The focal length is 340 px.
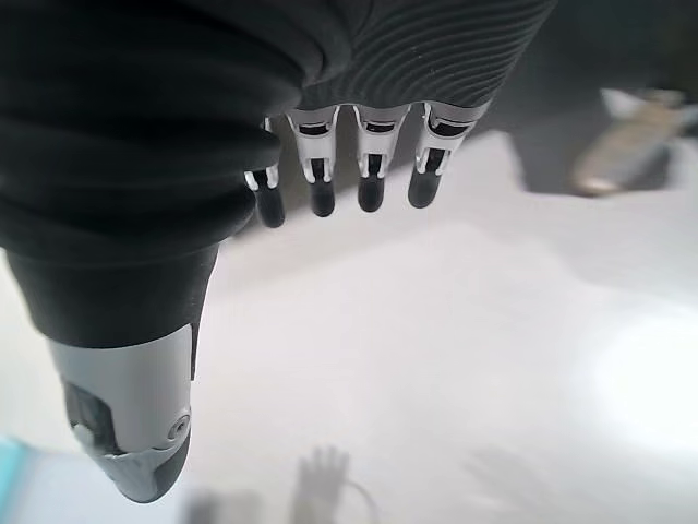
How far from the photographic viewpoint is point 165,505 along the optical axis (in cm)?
45.2

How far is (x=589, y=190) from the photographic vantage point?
0.578m

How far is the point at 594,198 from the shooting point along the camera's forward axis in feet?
1.874

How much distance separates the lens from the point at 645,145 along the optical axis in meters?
0.523

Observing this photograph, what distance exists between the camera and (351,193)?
80.7 centimetres

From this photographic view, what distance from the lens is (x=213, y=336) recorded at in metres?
0.802
